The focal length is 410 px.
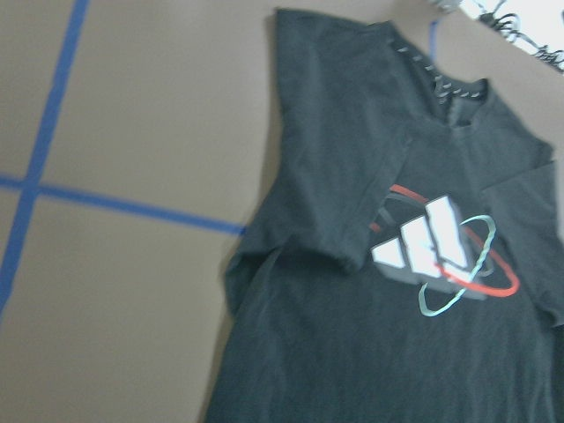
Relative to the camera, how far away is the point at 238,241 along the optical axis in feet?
1.138

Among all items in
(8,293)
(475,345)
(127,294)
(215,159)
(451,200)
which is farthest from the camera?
(451,200)

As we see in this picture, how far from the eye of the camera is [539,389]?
1.580ft

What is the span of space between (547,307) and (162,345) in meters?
0.461

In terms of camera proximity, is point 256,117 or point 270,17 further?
point 270,17

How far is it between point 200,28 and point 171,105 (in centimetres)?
8.6

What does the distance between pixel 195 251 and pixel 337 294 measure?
0.138 m

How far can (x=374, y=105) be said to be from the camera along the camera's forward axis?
1.519ft

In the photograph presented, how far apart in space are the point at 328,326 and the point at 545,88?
58.3 cm

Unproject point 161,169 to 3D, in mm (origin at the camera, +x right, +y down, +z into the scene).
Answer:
(-97, -36, 329)

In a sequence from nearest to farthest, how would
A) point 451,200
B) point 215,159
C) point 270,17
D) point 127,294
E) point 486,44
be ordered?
point 127,294
point 215,159
point 270,17
point 451,200
point 486,44

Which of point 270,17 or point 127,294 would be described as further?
point 270,17

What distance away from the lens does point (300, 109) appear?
1.334 feet

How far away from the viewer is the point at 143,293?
11.84 inches

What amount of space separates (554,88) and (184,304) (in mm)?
707

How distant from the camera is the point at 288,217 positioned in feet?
1.149

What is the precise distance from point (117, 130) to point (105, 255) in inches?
3.84

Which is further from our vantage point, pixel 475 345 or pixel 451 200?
pixel 451 200

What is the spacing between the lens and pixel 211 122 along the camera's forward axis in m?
0.360

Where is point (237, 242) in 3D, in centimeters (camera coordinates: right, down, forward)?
(-3.8, 2.4, 34.6)

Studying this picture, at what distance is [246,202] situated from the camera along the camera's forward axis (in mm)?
359

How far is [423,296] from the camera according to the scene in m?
0.434

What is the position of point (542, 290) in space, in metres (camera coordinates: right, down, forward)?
(0.325, 0.096, 0.511)
